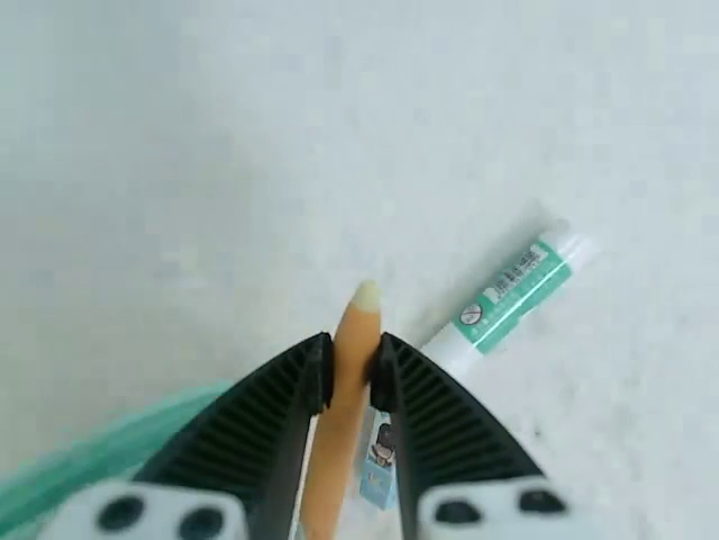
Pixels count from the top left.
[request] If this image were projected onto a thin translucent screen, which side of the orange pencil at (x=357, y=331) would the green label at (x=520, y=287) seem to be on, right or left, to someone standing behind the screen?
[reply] Left
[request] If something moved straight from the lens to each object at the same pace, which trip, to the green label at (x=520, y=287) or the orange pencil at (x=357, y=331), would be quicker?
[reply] The orange pencil
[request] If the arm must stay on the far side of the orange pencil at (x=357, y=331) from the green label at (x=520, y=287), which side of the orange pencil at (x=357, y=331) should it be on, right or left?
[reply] Left
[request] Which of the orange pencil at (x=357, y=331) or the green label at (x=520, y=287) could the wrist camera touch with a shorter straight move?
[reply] The orange pencil
